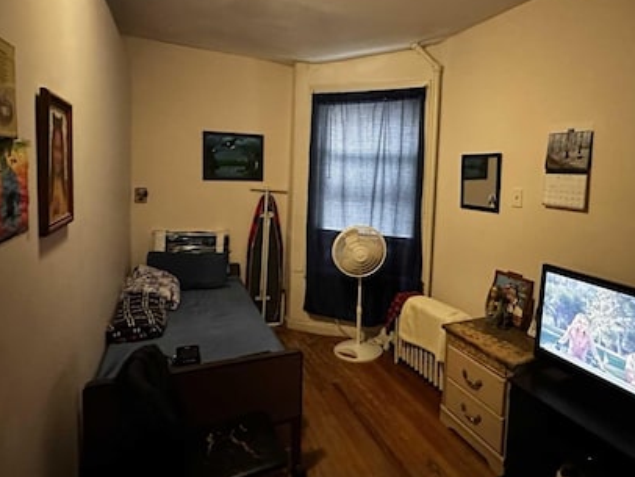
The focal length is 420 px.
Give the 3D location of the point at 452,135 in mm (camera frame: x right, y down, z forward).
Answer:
(977, -744, 2865)

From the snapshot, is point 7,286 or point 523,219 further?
point 523,219

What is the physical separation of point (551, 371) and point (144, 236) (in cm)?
323

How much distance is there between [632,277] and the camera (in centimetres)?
173

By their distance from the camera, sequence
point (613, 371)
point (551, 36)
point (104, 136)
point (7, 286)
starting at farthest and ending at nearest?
1. point (104, 136)
2. point (551, 36)
3. point (613, 371)
4. point (7, 286)

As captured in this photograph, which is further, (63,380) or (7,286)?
(63,380)

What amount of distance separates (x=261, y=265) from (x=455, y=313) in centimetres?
187

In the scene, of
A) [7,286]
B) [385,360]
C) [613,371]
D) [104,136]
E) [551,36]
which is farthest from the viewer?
[385,360]

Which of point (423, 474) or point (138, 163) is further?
point (138, 163)

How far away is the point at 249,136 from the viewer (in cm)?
390

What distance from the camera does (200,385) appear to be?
1.90 m

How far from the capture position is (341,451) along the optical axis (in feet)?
7.71

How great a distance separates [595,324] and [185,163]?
3.28 meters

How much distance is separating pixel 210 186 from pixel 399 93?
6.11 feet

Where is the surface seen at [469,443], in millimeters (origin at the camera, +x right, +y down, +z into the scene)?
(845, 1107, 2315)

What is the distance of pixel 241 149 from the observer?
3888mm

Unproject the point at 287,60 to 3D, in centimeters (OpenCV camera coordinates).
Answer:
(-26, -163, 377)

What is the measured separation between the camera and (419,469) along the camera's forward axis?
2.18 meters

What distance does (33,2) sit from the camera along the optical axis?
1.24 m

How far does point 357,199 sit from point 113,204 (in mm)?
1758

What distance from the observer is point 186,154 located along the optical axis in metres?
3.78

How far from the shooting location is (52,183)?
147 cm

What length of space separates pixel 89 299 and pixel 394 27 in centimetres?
239
